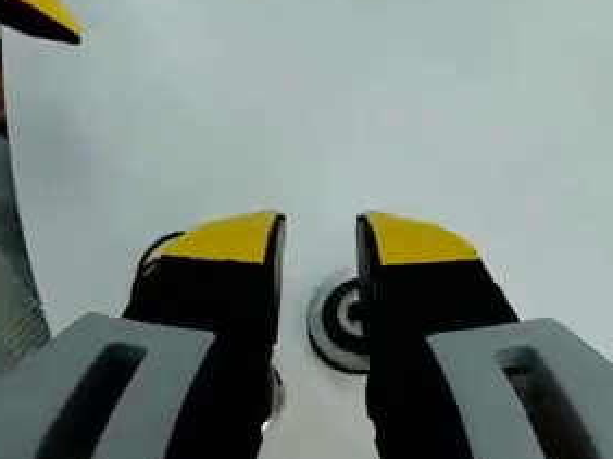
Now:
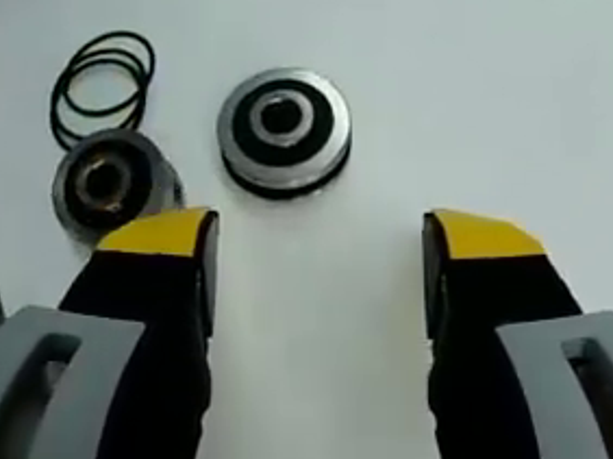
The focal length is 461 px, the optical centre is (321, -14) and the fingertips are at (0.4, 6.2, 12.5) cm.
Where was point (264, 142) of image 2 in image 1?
[343, 329]
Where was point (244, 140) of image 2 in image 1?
[331, 324]
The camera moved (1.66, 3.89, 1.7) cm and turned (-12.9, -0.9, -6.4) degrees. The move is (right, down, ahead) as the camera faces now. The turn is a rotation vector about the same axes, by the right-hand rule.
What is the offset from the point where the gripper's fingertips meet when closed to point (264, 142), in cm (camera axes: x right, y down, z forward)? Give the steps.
Same point in image 1: (343, 329)
Lens distortion: noticeable, but triangulation still works here
Corrected for the turn = (343, 329) rotated by (12.9, 0.9, 6.4) degrees = (319, 190)
Shift in x = 319 − 264 = 55 px
Pixels from centre = 319 − 321 = -2 px
Depth = (focal length × move right − pixels from centre × move ahead) ÷ shift = (461 × 1.66 − (-2) × 1.7) ÷ 55 = (765.26 − (-3.4)) ÷ 55 = 768.66 ÷ 55 = 14.0 cm
Right of the camera ≈ -1.8 cm
Down from the camera ≈ 5.0 cm
From the fingertips = (right, down, depth) − fingertips = (-1.8, 5.0, 14.0) − (0.4, 6.2, 12.5) = (-2.2, -1.2, 1.5) cm
Would closing now pinch that exact spot? maybe
